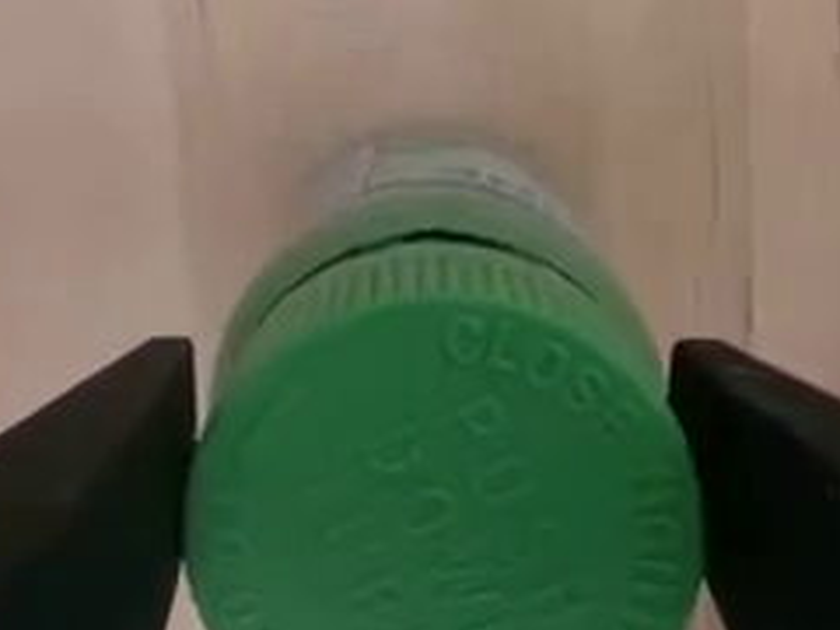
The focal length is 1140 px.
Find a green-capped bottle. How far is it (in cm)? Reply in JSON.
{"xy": [442, 547], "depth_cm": 9.0}
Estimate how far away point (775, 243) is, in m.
0.180
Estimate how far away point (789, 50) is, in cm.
17.5
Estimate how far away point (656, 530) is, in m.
0.088
